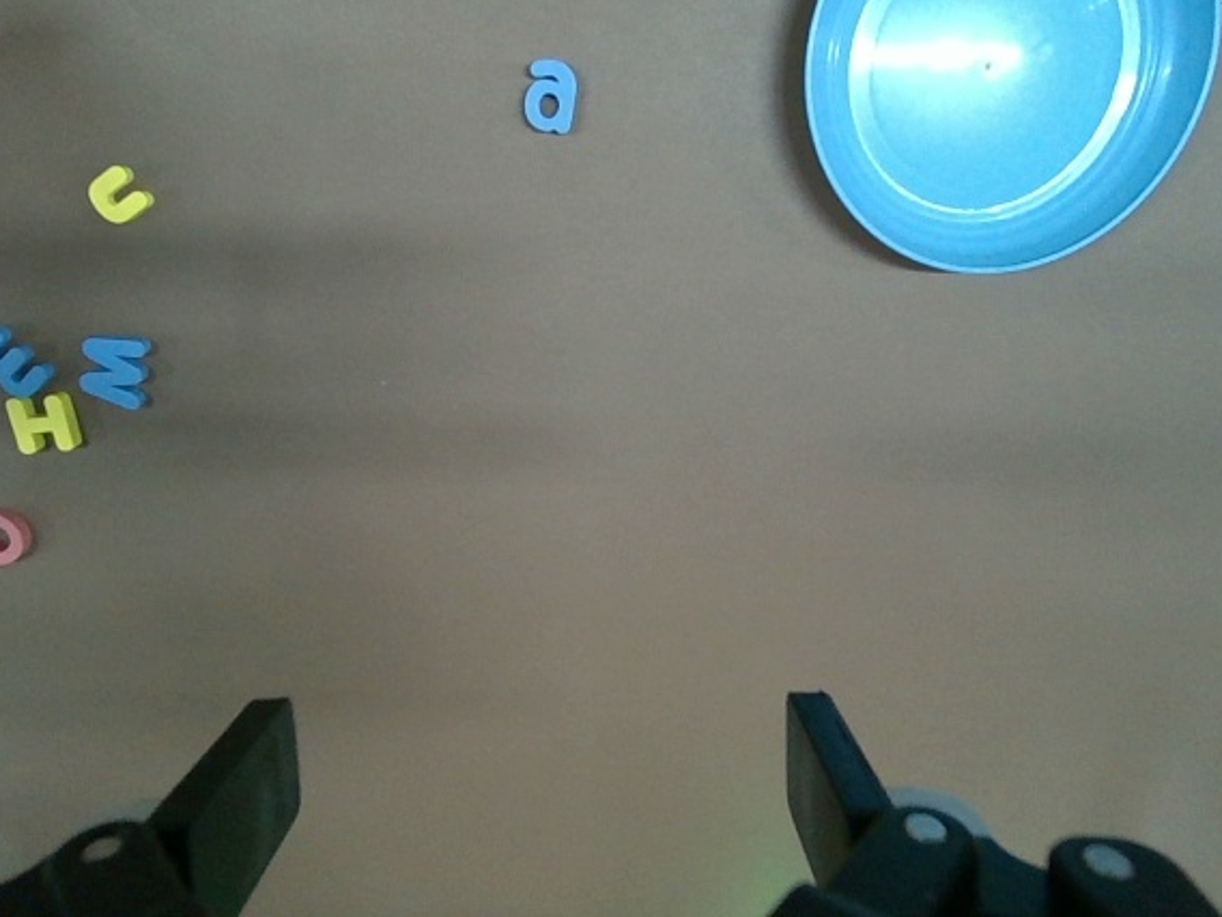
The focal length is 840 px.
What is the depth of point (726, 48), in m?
0.40
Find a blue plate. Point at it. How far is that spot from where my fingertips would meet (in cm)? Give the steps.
Where the fingertips would meet: pixel (543, 707), depth ≈ 16.4 cm
Blue plate: pixel (1016, 35), depth ≈ 40.1 cm
Forward = object depth − fingertip depth = 40.1 − 16.4 = 23.7 cm
Right of the fingertips ≈ 21.4 cm
Down from the fingertips ≈ -23.9 cm
Distance = √(forward² + right² + down²) = √(23.7² + 21.4² + (-23.9)²) = 39.9 cm
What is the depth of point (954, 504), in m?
0.48
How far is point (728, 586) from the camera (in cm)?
49.4
